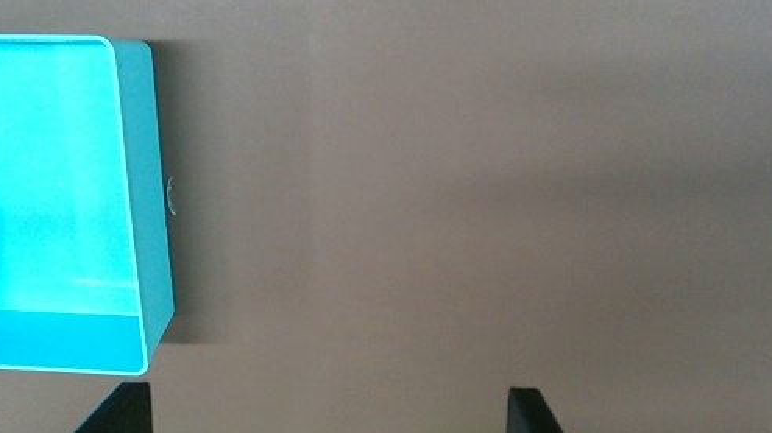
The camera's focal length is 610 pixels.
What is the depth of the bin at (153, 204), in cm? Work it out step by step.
Physical span: about 33.0 cm
Opposite edges: (20, 36), (20, 369)
Apparent span = 369 - 36 = 333 px
Distance from the camera = focal length * physical span / apparent span = 610 * 33.0 / 333 = 60.5 cm
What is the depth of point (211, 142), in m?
0.617
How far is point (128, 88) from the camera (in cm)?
54.4
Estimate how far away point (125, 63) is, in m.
0.534
